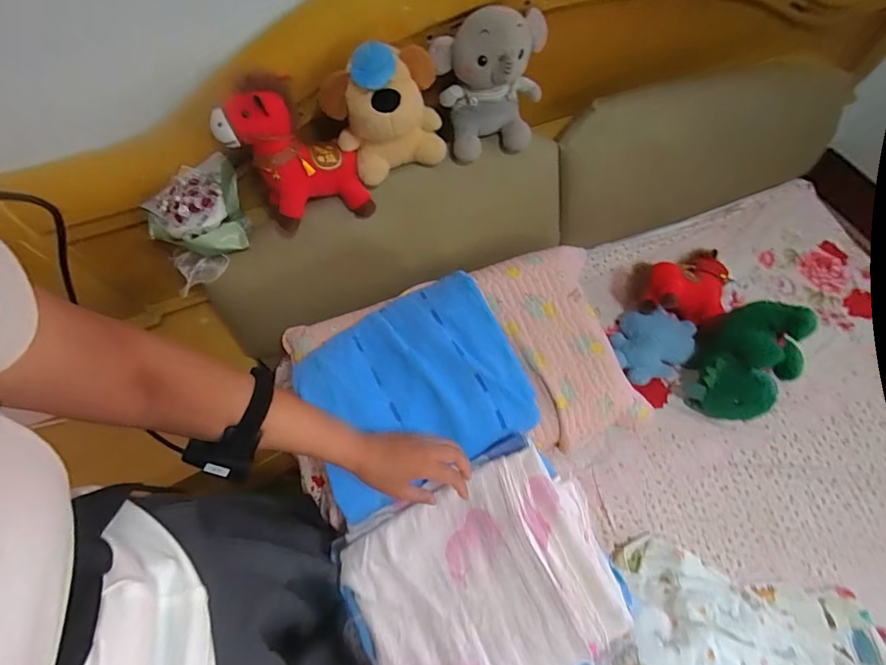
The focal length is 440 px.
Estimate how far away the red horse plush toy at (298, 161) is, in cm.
76.2
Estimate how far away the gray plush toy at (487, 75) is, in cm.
77.5
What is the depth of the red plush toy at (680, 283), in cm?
98.9
